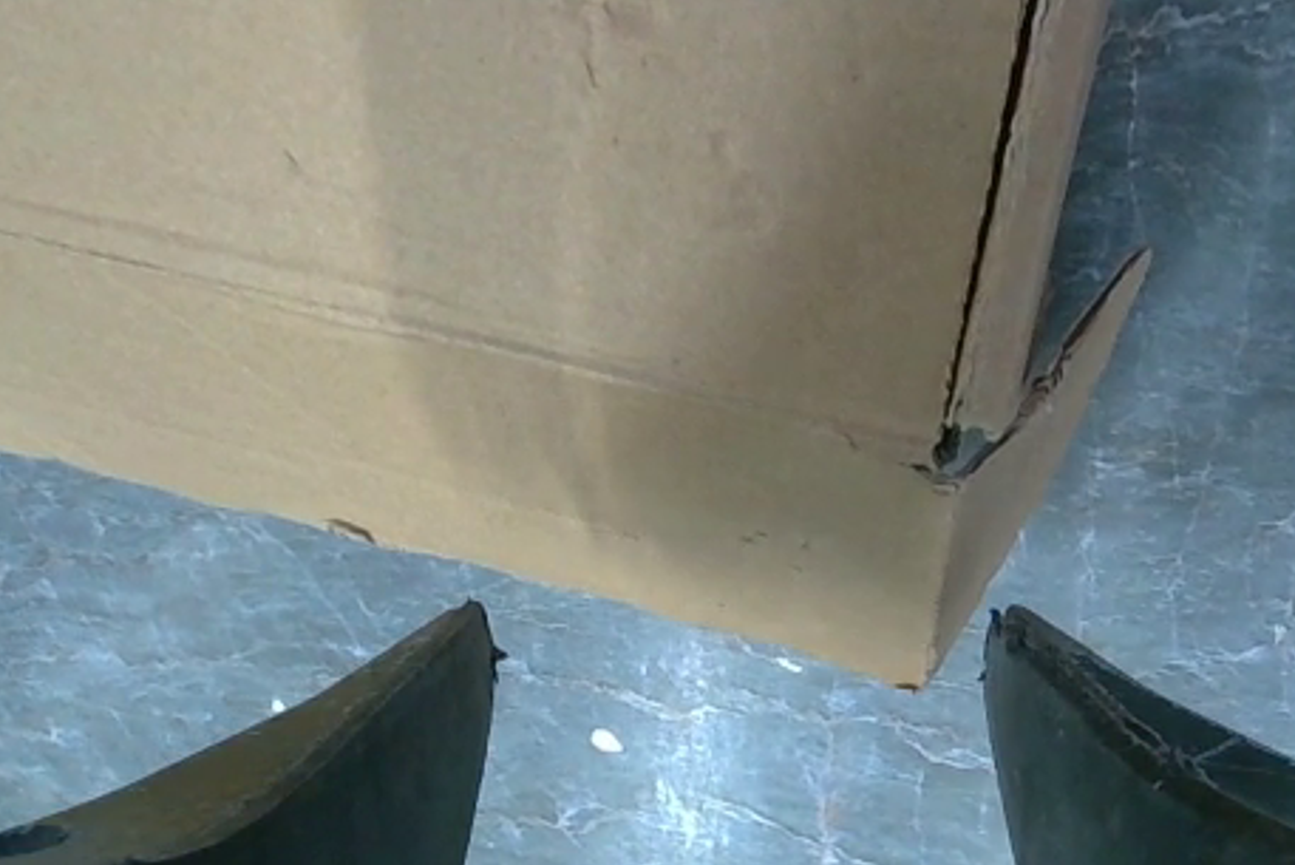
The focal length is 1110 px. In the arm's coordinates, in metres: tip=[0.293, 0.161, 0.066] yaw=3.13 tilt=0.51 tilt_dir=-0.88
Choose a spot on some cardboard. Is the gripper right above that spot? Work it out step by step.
Cardboard: pixel (542, 202)
Where the gripper would land: (739, 627)
Error right in the picture ≈ -0.020 m
Error up in the picture ≈ 0.058 m
Picture right, in the arm's axes = (cos(yaw), sin(yaw)) = (cos(3.13), sin(3.13)) = (-1.000, 0.012)
Picture up, in the arm's axes = (-sin(yaw), cos(yaw)) = (-0.012, -1.000)
Move = error right × picture right + error up × picture up = -0.020 × (-1.000, 0.012) + 0.058 × (-0.012, -1.000) = (0.019, -0.058) m
New position = tip + move = (0.293, 0.161) + (0.019, -0.058) = (0.312, 0.103) m
Length of the move = √(0.019² + (-0.058)²) = 0.061 m
Lined up (within 0.02 m)? 0.061 ≥ 0.02, so no
